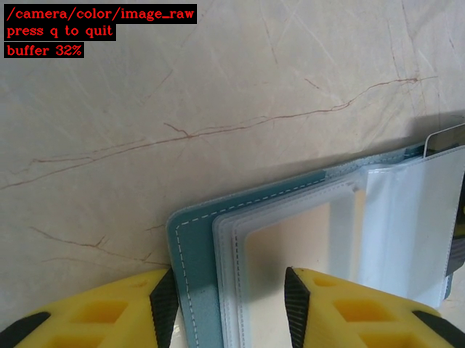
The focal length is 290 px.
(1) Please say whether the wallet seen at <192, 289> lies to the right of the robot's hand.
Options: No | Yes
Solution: No
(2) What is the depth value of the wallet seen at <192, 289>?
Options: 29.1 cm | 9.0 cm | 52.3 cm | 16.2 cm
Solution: 9.0 cm
